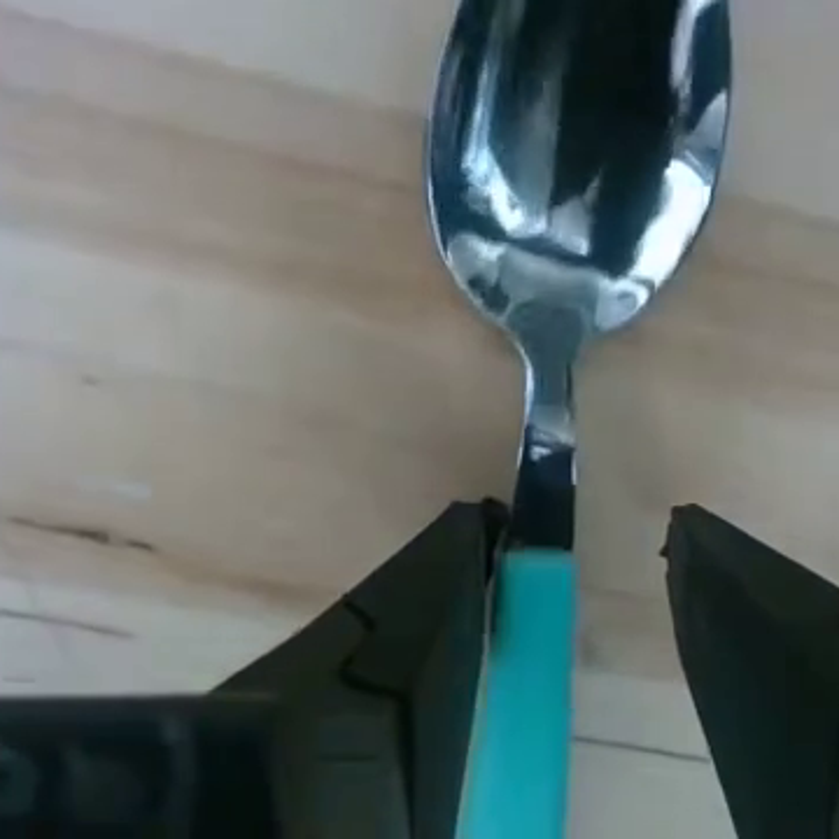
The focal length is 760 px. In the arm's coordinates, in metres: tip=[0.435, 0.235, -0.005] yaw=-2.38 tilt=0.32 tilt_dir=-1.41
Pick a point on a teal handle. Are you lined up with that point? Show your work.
Teal handle: pixel (520, 723)
Where the gripper would land: (589, 540)
Gap right in the picture ≈ -0.014 m
Gap up in the picture ≈ -0.019 m
Picture right, in the arm's axes = (cos(yaw), sin(yaw)) = (cos(-2.38), sin(-2.38)) = (-0.724, -0.690)
Picture up, in the arm's axes = (-sin(yaw), cos(yaw)) = (0.690, -0.724)
Move = gap right * picture right + gap up * picture up = -0.014 * (-0.724, -0.690) + (-0.019) * (0.690, -0.724) = (-0.003, 0.023) m
New position = tip + move = (0.435, 0.235) + (-0.003, 0.023) = (0.432, 0.258) m
Distance to move = sqrt((-0.003)^2 + 0.023^2) = 0.023 m
Lined up (within 0.02 m)? 0.023 >= 0.02, so no
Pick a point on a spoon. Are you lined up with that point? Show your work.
Spoon: pixel (583, 85)
Where the gripper would land: (589, 540)
Gap right in the picture ≈ -0.006 m
Gap up in the picture ≈ 0.059 m
Picture right, in the arm's axes = (cos(yaw), sin(yaw)) = (cos(-2.38), sin(-2.38)) = (-0.724, -0.690)
Picture up, in the arm's axes = (-sin(yaw), cos(yaw)) = (0.690, -0.724)
Move = gap right * picture right + gap up * picture up = -0.006 * (-0.724, -0.690) + 0.059 * (0.690, -0.724) = (0.045, -0.039) m
New position = tip + move = (0.435, 0.235) + (0.045, -0.039) = (0.480, 0.196) m
Distance to move = sqrt(0.045^2 + (-0.039)^2) = 0.060 m
Lined up (within 0.02 m)? 0.060 >= 0.02, so no
